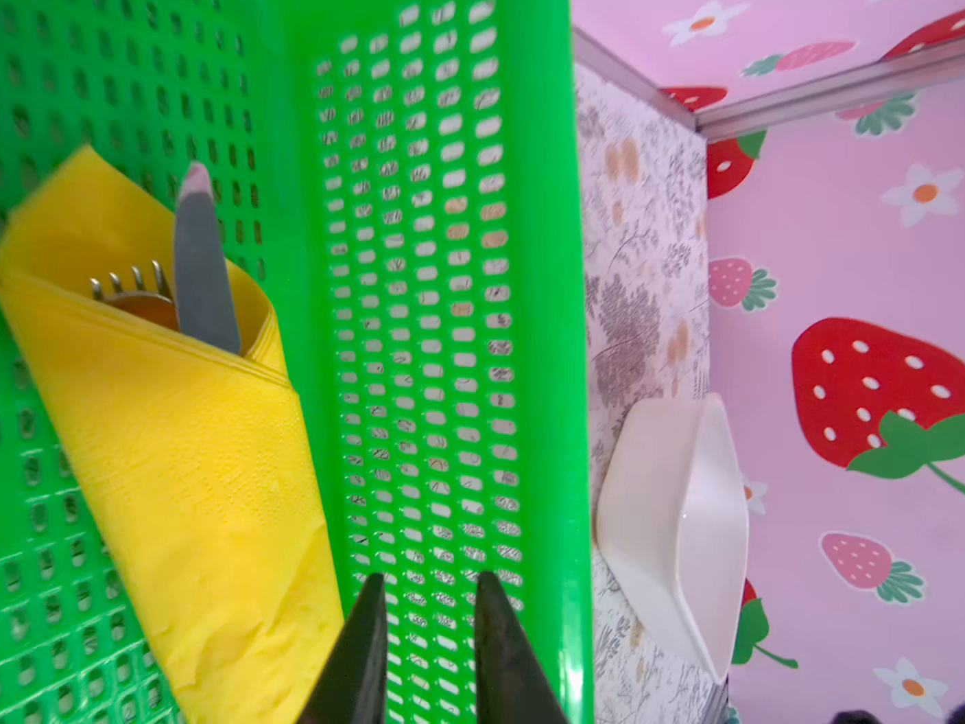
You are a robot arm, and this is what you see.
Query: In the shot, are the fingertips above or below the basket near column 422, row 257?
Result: Below.
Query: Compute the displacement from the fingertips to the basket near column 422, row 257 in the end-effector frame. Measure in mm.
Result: 2 millimeters to the left, then 43 millimeters up, then 76 millimeters forward.
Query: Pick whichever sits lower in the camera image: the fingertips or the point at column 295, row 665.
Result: The point at column 295, row 665.
